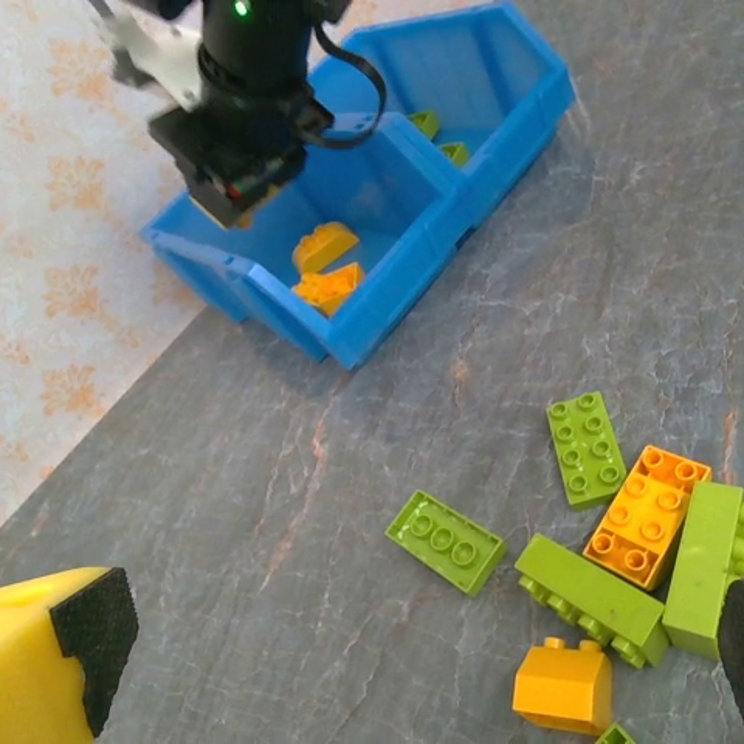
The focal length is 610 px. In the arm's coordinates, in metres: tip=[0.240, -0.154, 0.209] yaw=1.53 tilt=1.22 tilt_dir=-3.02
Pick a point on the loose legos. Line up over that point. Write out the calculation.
Loose legos: at (645, 535)
Spot straight below the gripper: below the image
Error right in the image ≈ 0.023 m
Error up in the image ≈ 0.091 m
Image right, in the arm's axes = (cos(yaw), sin(yaw)) = (cos(1.53), sin(1.53)) = (0.041, 0.999)
Image up, in the arm's axes = (-sin(yaw), cos(yaw)) = (-0.999, 0.041)
Move = error right × image right + error up × image up = 0.023 × (0.041, 0.999) + 0.091 × (-0.999, 0.041) = (-0.090, 0.027) m
Goal = tip + move = (0.240, -0.154) + (-0.090, 0.027) = (0.150, -0.127) m
Distance to move = √((-0.090)² + 0.027²) = 0.094 m
Lined up before the move (within 0.02 m)? 0.094 ≥ 0.02, so no
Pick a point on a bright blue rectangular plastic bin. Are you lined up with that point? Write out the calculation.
Bright blue rectangular plastic bin: at (375, 315)
Spot straight below the gripper: below the image
Error right in the image ≈ -0.115 m
Error up in the image ≈ 0.282 m
Image right, in the arm's axes = (cos(yaw), sin(yaw)) = (cos(1.53), sin(1.53)) = (0.041, 0.999)
Image up, in the arm's axes = (-sin(yaw), cos(yaw)) = (-0.999, 0.041)
Move = error right × image right + error up × image up = -0.115 × (0.041, 0.999) + 0.282 × (-0.999, 0.041) = (-0.286, -0.103) m
Goal = tip + move = (0.240, -0.154) + (-0.286, -0.103) = (-0.046, -0.257) m
Distance to move = √((-0.286)² + (-0.103)²) = 0.304 m
Lined up (within 0.02 m)? 0.304 ≥ 0.02, so no
